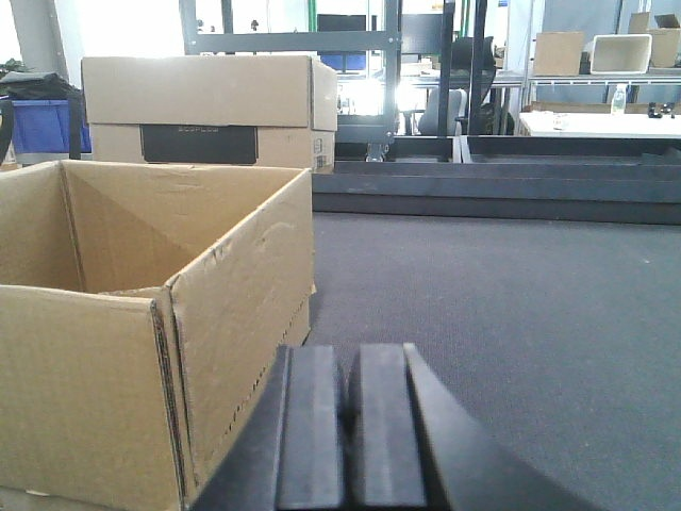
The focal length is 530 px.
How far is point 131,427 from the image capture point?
0.311 metres

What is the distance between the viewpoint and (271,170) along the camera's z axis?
574 millimetres

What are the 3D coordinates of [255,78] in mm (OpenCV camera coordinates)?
(-157, -298, 983)

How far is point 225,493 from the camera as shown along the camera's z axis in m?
0.069

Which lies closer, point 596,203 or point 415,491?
point 415,491

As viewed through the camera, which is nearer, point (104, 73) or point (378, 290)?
point (378, 290)

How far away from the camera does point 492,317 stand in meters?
0.645

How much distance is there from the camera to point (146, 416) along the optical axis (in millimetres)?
306

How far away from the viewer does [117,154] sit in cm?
109.7

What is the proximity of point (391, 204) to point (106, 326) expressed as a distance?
747 millimetres

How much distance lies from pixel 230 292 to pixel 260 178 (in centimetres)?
24.1

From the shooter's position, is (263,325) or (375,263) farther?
(375,263)

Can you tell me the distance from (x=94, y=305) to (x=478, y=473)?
262 mm

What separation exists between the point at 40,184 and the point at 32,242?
0.064 metres

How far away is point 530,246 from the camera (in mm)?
852

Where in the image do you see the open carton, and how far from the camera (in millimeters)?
[139,224], 627 millimeters

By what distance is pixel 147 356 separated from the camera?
0.289 m

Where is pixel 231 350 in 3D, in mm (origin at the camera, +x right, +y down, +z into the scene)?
(-77, 80, 373)
